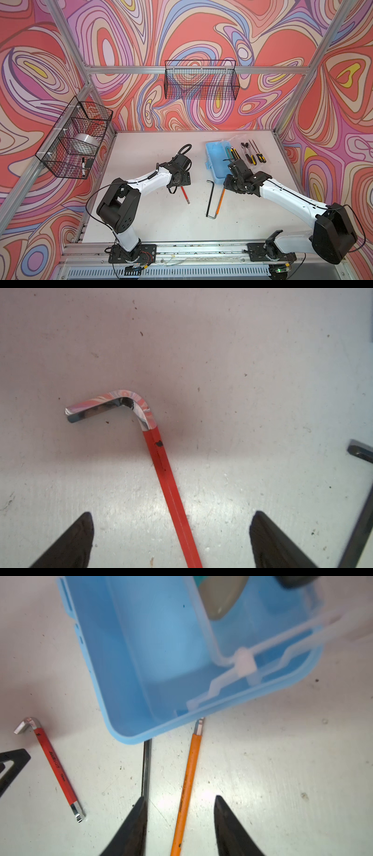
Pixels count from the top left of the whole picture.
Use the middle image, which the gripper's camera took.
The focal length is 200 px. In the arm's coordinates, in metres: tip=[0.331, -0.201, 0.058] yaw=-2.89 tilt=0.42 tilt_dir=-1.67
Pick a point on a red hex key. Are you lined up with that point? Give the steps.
Red hex key: at (172, 499)
Where the gripper would land: (159, 488)
Gap right in the picture: about 0.008 m
Gap up in the picture: about -0.007 m
Picture right, in the arm's axes = (cos(yaw), sin(yaw)) = (cos(-2.89), sin(-2.89)) = (-0.969, -0.249)
Picture up, in the arm's axes = (-sin(yaw), cos(yaw)) = (0.249, -0.969)
Move = gap right * picture right + gap up * picture up = 0.008 * (-0.969, -0.249) + (-0.007) * (0.249, -0.969) = (-0.009, 0.005) m
Target = tip + move = (0.331, -0.201) + (-0.009, 0.005) = (0.322, -0.196) m
Distance to move = sqrt((-0.009)^2 + 0.005^2) = 0.010 m
Lined up (within 0.02 m)? 0.010 < 0.02, so yes
